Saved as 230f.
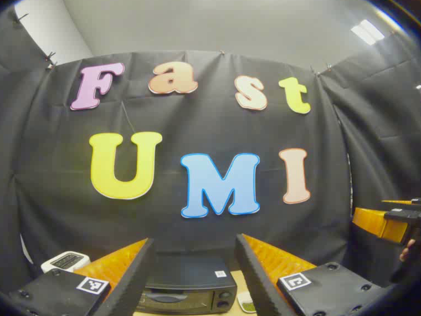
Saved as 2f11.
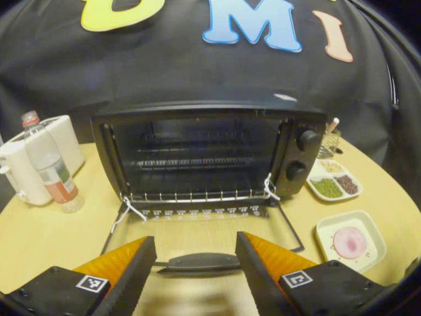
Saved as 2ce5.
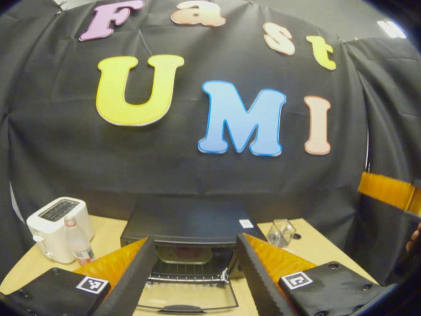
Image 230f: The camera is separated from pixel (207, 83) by 34.2 inches.
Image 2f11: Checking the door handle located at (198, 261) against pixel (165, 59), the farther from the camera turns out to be pixel (165, 59).
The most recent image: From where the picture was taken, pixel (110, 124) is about 22.1 inches away.
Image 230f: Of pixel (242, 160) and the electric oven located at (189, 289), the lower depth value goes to the electric oven located at (189, 289).
